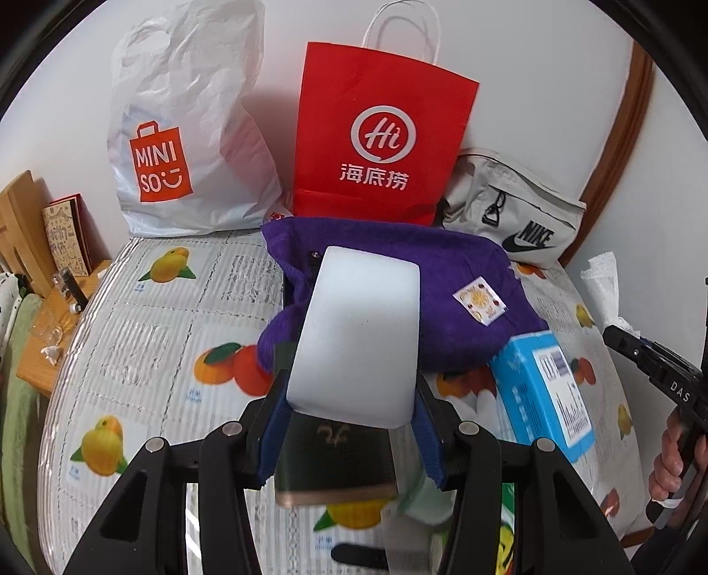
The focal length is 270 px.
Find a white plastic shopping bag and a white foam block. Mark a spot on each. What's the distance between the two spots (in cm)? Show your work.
White plastic shopping bag: at (193, 164), depth ≈ 23.2 cm
White foam block: at (355, 364), depth ≈ 10.9 cm
Gap in the image plane ≈ 25.0 cm
Depth gap = 23.2 − 10.9 = 12.3 cm
Distance = √(gap in the image plane² + depth gap²) = √(25.0² + 12.3²) = 27.9 cm
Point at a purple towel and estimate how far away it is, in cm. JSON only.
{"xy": [453, 342], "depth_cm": 25.9}
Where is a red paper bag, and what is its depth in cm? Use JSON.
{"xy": [382, 120], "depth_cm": 28.5}
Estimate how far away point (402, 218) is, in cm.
40.2
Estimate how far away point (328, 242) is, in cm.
35.5
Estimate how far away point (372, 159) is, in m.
0.33
